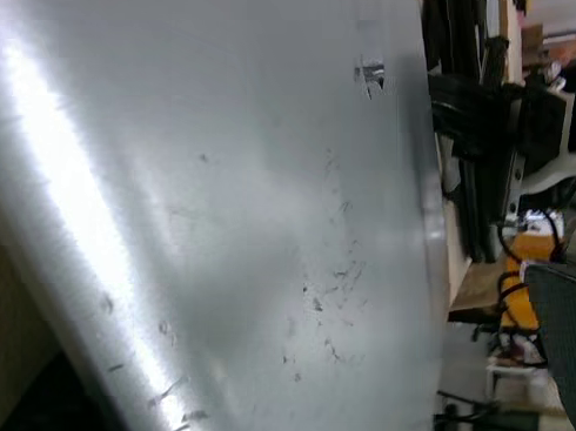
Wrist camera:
For this photo, is the spot at (33, 107) or the spot at (520, 121) closer to the camera?
=> spot at (33, 107)
Looking at this photo, would you say the spot at (33, 170) is nearer to the camera than the spot at (447, 110)? Yes or no?
=> yes
Based on this photo, what's the distance between the spot at (319, 325) and the spot at (188, 233) (cm)? Digits only.
=> 4.8
please estimate depth for the spot at (75, 148)
(in cm) Digits only.
=> 7.2
If I'm looking through this camera, how far away is the spot at (319, 325) (cm)? Digits only.
=> 10.9
camera to the spot at (188, 233) distance pls
(in cm) Digits only.
=> 7.4
